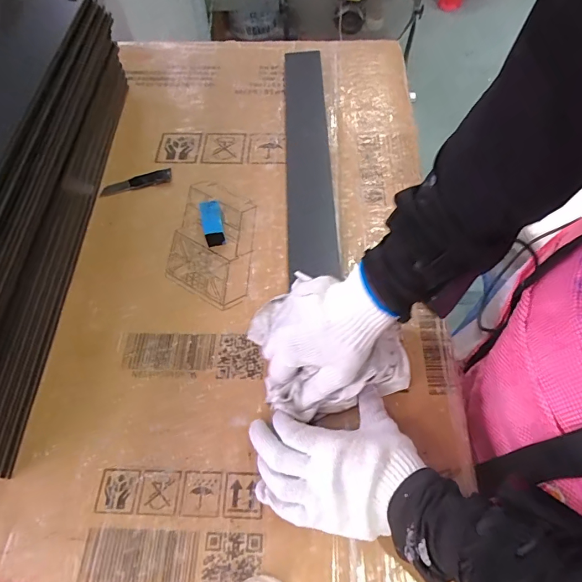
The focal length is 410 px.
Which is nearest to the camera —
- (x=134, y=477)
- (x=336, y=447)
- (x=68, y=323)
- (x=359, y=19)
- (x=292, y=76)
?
(x=336, y=447)

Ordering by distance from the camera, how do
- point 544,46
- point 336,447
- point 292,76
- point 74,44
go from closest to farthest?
point 544,46
point 336,447
point 74,44
point 292,76

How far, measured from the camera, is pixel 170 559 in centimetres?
35.2

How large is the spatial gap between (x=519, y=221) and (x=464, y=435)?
0.690 feet

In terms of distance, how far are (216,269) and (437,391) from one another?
0.288m

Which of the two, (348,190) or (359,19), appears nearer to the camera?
(348,190)

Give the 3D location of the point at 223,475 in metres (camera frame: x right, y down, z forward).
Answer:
(-0.064, 0.174, 0.386)

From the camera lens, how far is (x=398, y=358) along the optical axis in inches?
15.82

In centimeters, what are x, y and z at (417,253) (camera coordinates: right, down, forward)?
(10.0, -2.9, 32.3)

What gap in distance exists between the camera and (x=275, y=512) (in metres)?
0.359

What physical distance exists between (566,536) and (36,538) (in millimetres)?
414

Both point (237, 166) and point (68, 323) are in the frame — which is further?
point (237, 166)

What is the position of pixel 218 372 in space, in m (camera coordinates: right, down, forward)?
(-0.078, 0.087, 0.440)

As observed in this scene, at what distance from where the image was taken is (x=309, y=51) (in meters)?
0.734

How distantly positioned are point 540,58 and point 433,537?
322 millimetres

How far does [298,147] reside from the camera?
823 millimetres

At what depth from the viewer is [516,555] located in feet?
0.814

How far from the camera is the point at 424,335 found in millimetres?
448

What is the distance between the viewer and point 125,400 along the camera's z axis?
0.427 m

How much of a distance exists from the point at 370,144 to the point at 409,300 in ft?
1.162

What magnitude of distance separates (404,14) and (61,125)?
224.2cm

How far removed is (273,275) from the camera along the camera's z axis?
50.1 cm
